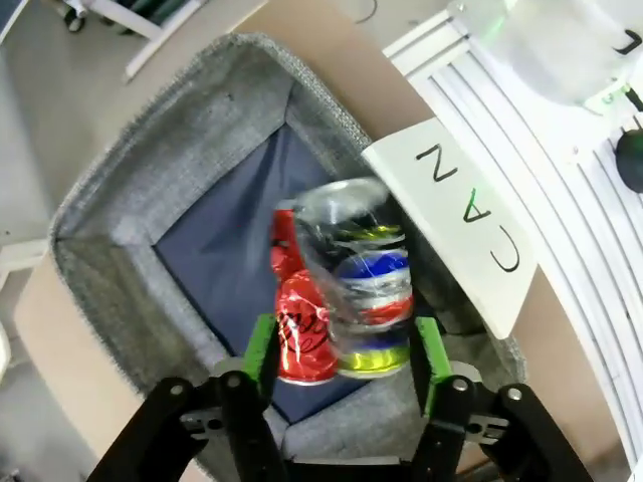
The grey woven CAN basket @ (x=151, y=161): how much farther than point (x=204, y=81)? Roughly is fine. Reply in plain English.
Around 35 millimeters deeper.

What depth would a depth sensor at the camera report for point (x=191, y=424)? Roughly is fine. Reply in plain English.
Roughly 97 millimeters.

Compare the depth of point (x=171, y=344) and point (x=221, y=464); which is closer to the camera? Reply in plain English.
Point (x=221, y=464) is nearer the lens.

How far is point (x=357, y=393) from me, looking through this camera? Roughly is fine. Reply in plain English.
Maybe 294 millimeters.

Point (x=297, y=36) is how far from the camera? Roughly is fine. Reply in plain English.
Roughly 274 millimeters from the viewpoint.

